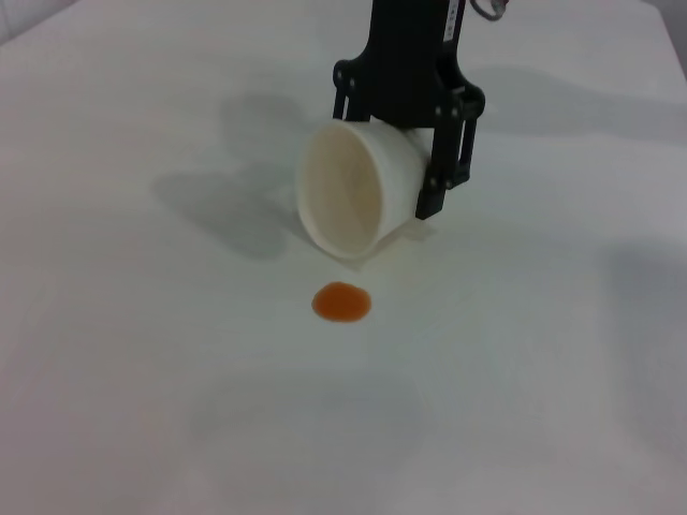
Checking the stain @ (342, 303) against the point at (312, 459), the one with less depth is the point at (312, 459).
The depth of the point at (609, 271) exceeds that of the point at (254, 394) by 0.091 m.
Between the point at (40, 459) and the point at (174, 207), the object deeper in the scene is the point at (174, 207).
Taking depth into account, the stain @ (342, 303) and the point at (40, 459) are 0.161 m apart.
